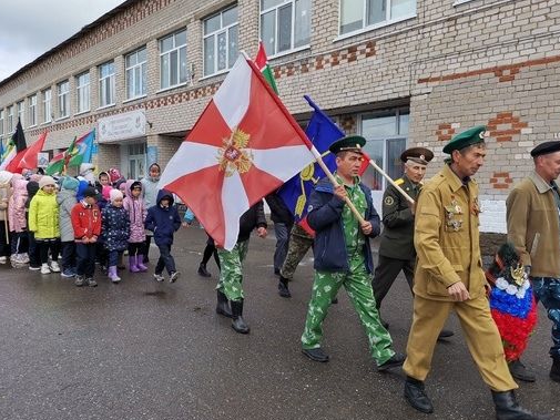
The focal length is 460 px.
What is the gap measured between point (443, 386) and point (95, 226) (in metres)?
4.90

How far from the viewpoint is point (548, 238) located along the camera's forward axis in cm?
332

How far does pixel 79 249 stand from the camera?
20.6 feet

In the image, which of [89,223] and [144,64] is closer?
[89,223]

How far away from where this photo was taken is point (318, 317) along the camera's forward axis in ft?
12.0

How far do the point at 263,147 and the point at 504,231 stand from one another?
21.5 ft

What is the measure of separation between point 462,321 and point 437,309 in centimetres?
16

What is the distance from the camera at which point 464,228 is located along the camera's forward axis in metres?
2.86

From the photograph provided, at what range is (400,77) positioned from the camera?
996 cm

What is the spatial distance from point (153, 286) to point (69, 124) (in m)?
20.7

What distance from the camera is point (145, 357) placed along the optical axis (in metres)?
3.71

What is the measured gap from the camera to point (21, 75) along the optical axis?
29366mm

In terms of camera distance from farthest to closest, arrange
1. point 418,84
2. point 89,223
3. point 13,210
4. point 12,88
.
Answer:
point 12,88 → point 418,84 → point 13,210 → point 89,223

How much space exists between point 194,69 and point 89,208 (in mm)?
10570

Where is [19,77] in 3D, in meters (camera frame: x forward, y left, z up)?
(29.74, 16.97, 8.66)

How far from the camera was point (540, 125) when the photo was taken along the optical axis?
8.08 meters

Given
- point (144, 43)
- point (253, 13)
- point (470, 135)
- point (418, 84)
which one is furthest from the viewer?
point (144, 43)

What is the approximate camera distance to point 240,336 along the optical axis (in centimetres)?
425

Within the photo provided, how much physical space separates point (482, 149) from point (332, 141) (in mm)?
2510

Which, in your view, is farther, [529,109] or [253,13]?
[253,13]

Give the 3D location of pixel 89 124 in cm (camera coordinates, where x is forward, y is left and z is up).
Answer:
(2198, 914, 409)

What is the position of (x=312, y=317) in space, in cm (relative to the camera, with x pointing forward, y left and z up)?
(369, -25, -86)
